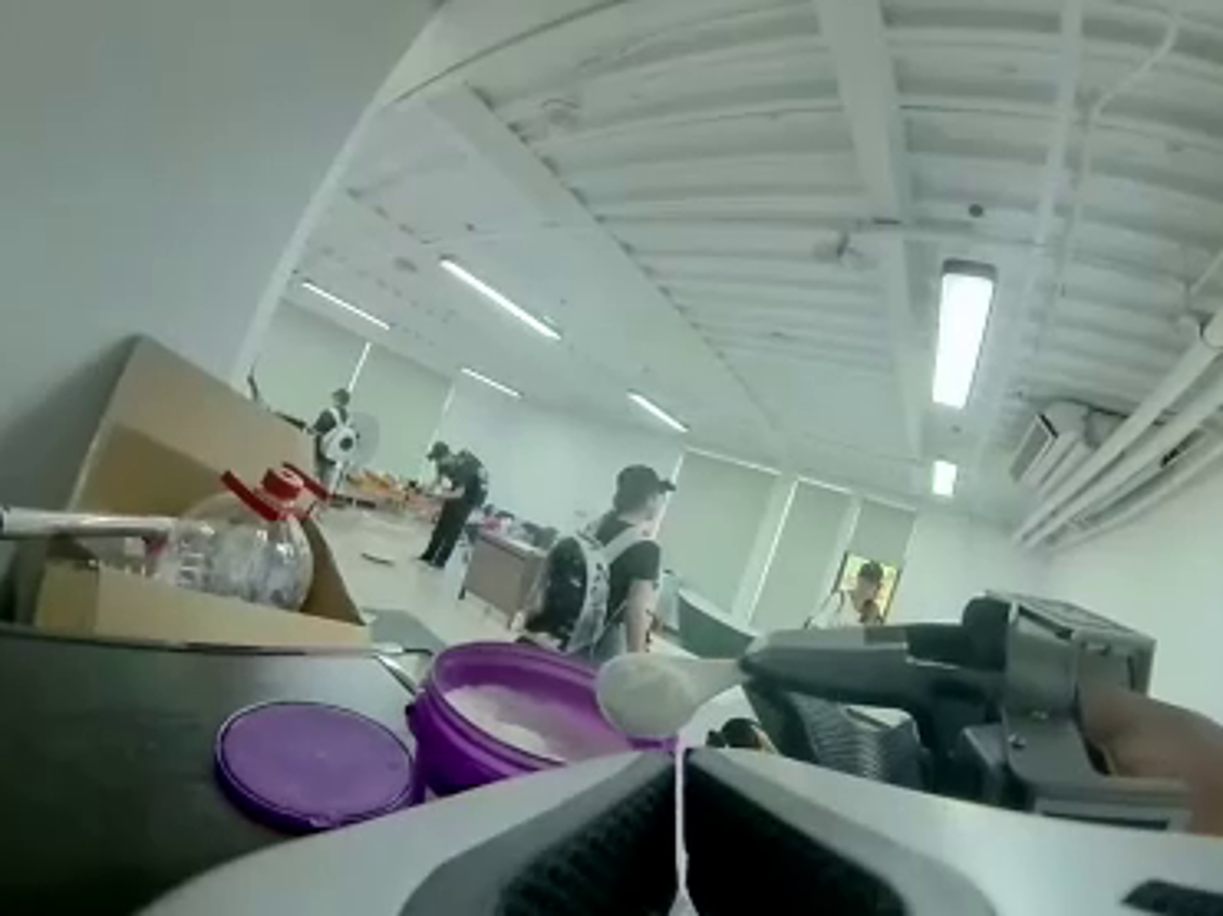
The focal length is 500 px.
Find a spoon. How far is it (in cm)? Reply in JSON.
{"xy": [654, 693], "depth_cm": 20.5}
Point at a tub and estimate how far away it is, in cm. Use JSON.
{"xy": [506, 713], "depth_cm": 32.8}
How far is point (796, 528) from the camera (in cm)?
453.2
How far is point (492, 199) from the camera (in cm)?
253.6
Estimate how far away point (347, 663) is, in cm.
52.4
